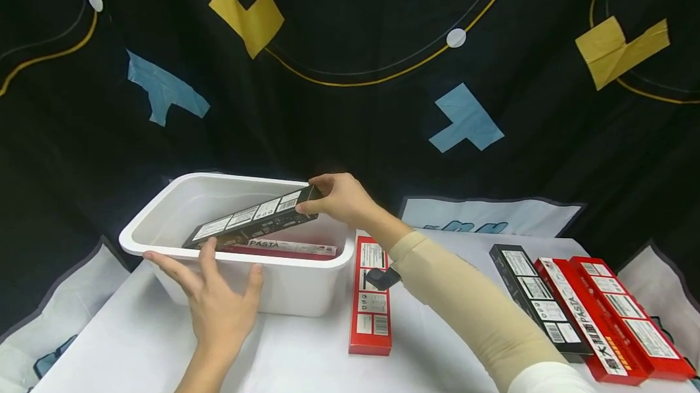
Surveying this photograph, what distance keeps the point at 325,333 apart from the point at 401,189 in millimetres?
360

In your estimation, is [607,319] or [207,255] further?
[607,319]

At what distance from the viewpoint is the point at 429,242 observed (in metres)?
0.401

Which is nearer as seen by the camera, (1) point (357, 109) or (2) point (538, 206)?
(1) point (357, 109)

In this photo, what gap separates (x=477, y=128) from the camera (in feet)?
1.927

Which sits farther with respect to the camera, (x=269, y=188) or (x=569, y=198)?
(x=569, y=198)

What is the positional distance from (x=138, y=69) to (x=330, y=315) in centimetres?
55.3

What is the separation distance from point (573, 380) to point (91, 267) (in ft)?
2.174

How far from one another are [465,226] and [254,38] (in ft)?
2.091

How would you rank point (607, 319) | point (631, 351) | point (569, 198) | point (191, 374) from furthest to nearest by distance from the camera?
point (569, 198)
point (607, 319)
point (631, 351)
point (191, 374)

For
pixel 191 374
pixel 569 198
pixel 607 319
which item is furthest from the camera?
pixel 569 198

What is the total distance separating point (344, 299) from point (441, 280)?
0.279 meters

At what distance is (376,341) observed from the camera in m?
0.500

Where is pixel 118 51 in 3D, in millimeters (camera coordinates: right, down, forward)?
(-331, -232, 470)

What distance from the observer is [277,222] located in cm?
53.3

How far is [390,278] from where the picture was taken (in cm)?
44.2

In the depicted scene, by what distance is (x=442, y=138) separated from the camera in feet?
1.970

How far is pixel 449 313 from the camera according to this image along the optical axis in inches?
14.53

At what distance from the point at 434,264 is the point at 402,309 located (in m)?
0.271

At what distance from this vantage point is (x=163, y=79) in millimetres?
558

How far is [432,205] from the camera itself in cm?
74.4

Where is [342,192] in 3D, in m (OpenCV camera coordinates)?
(-0.011, -0.006, 0.470)

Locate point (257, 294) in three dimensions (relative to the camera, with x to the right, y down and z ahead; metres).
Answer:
(-0.121, 0.145, 0.420)
